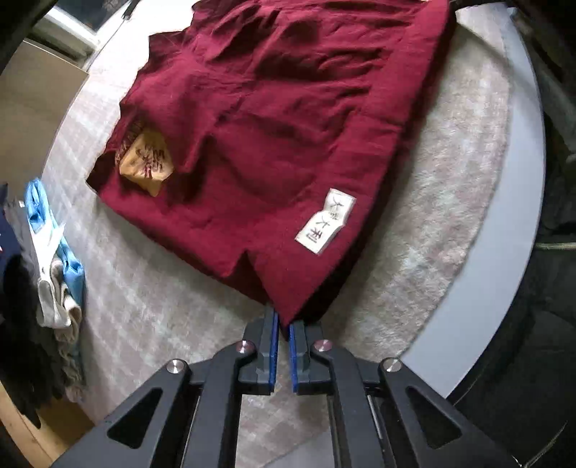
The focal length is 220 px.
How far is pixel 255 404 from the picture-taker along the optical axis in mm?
126

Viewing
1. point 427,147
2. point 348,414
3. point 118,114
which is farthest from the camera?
point 118,114

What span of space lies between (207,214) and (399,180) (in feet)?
0.376

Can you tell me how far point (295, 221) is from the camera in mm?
110

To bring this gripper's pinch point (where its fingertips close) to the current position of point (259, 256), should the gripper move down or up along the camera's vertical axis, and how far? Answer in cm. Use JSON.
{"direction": "up", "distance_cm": 2.8}

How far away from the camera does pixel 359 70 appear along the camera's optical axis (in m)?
0.104

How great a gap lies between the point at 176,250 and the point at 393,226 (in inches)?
5.19

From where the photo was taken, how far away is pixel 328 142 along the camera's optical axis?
112 mm

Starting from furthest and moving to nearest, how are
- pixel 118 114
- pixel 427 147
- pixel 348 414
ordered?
1. pixel 118 114
2. pixel 427 147
3. pixel 348 414

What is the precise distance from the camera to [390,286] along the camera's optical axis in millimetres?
116

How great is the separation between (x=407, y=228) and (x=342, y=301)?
56 mm

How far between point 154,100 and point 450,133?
20.2 centimetres

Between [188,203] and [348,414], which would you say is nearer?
[348,414]

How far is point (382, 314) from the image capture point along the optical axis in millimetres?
118

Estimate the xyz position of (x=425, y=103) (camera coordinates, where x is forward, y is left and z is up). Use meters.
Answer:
(0.102, -0.091, 0.092)

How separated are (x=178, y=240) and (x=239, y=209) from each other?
1.69 inches

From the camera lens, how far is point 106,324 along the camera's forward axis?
0.154m

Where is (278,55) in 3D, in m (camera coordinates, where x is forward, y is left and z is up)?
(0.105, 0.006, 0.121)

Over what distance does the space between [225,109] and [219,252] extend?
3.53 inches

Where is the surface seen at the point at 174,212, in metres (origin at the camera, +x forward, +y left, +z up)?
(0.129, 0.073, 0.020)

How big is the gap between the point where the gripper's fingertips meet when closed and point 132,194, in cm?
13.6

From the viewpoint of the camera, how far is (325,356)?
6.7 centimetres

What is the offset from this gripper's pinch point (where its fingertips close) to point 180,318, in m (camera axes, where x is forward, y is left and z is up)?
(0.006, 0.075, -0.018)

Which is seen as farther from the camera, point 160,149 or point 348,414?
point 160,149

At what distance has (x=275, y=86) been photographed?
0.115 metres

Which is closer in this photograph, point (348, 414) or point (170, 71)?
point (348, 414)

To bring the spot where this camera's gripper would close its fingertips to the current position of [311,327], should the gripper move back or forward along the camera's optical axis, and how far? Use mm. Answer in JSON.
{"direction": "back", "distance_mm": 42}
